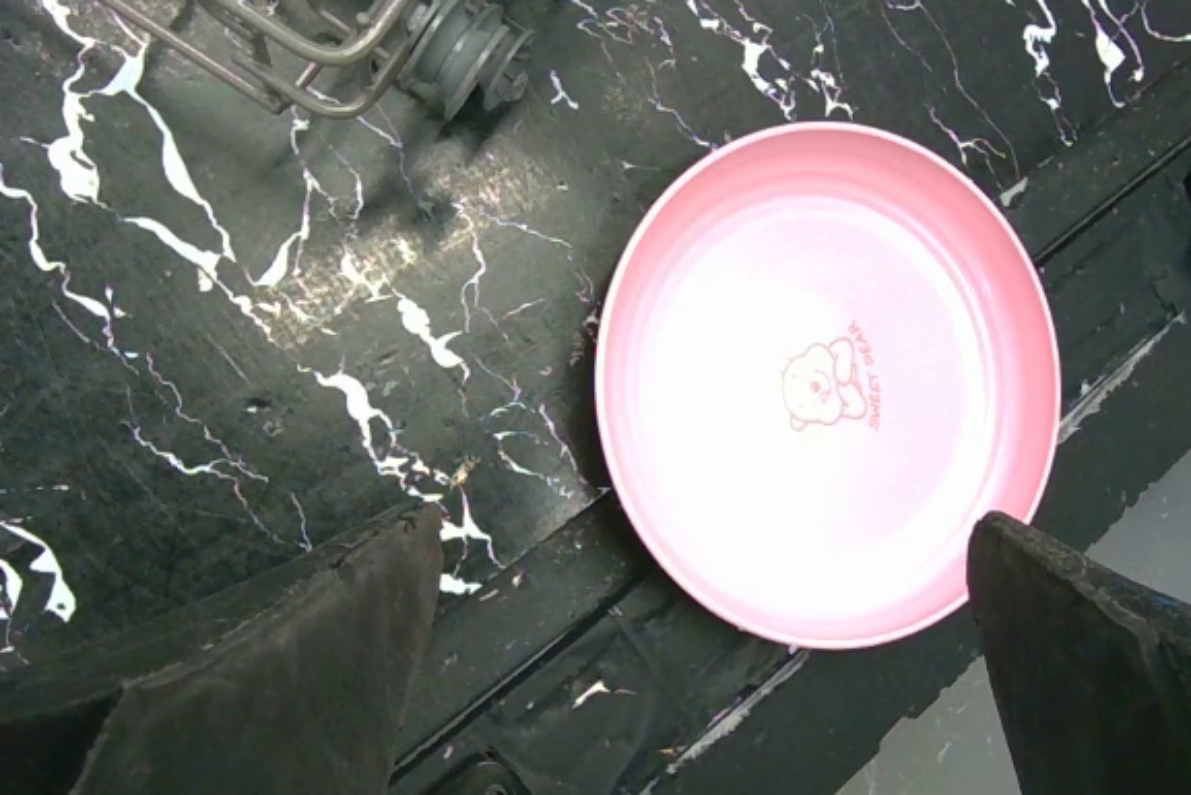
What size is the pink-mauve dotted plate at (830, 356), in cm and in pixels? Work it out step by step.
Physical size ~ 19.8 cm
Opposite edges: (827, 124), (827, 647)
Size in pixels = 647 - 124 = 523 px
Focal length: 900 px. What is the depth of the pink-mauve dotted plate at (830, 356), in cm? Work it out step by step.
Depth = focal length * physical size / size in pixels = 900 * 19.8 / 523 = 34.1 cm
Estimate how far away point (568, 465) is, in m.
0.329
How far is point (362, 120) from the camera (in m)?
0.308
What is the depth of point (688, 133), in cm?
35.0
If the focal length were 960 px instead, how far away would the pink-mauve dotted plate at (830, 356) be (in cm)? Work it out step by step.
Depth = focal length * physical size / size in pixels = 960 * 19.8 / 523 = 36.3 cm
